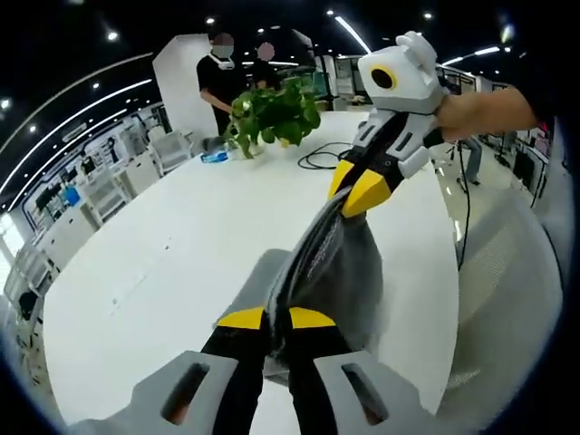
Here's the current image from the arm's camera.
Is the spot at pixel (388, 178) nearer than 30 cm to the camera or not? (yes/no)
yes

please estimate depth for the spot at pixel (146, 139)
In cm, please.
253.1 cm

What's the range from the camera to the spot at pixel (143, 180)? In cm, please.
204.0 cm

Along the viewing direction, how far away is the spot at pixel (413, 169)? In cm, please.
13.6 cm

